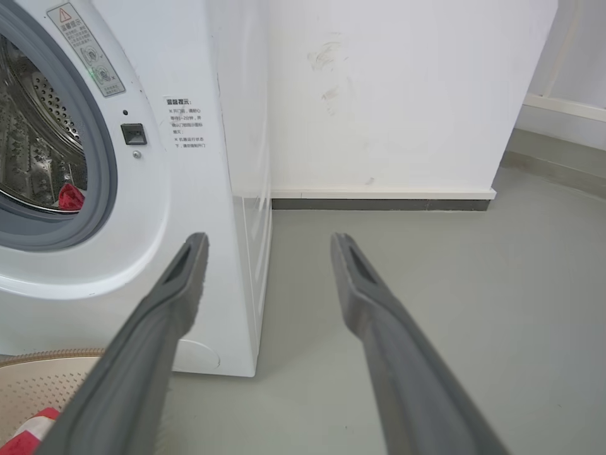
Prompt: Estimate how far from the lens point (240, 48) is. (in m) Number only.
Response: 0.350

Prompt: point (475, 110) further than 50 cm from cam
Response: Yes.

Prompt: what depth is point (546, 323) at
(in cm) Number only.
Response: 71.0

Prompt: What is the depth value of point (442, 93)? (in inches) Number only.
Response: 33.3

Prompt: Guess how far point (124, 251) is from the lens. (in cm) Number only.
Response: 39.5

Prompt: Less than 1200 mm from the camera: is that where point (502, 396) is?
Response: Yes.

